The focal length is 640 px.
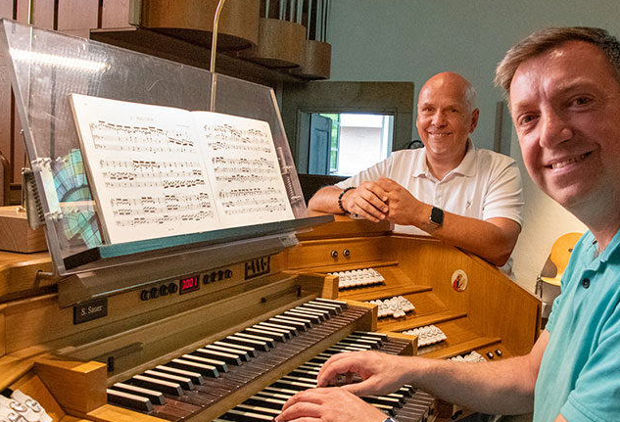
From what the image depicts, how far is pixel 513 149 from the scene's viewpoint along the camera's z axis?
5.62 metres

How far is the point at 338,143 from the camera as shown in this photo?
6764 millimetres

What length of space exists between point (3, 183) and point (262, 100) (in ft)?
6.77

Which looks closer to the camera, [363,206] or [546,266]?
[363,206]

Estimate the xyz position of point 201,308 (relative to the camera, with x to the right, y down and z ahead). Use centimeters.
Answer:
(-28, 26, 168)

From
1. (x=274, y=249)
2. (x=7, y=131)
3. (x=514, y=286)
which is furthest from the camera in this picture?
(x=7, y=131)

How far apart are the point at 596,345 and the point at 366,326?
1.10m

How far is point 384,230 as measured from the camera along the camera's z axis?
2956mm

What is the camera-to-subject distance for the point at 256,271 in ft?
6.63

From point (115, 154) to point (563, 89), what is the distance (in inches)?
37.2

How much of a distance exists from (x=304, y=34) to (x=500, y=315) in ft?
10.9

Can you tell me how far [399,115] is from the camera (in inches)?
247

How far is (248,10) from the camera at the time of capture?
428 centimetres

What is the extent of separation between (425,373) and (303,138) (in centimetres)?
523

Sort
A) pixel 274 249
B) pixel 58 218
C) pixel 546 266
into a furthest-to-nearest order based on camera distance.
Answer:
pixel 546 266
pixel 274 249
pixel 58 218

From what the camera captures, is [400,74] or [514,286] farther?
[400,74]

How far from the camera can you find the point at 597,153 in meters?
1.17

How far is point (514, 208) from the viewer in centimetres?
312

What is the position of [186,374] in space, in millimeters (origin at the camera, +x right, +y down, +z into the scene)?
(-267, 355, 1387)

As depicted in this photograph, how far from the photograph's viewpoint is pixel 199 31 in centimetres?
412

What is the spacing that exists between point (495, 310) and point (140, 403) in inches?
75.0

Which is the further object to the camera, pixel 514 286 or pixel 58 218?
pixel 514 286

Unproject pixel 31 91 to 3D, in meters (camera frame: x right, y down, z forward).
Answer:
(-0.56, -0.24, 1.35)
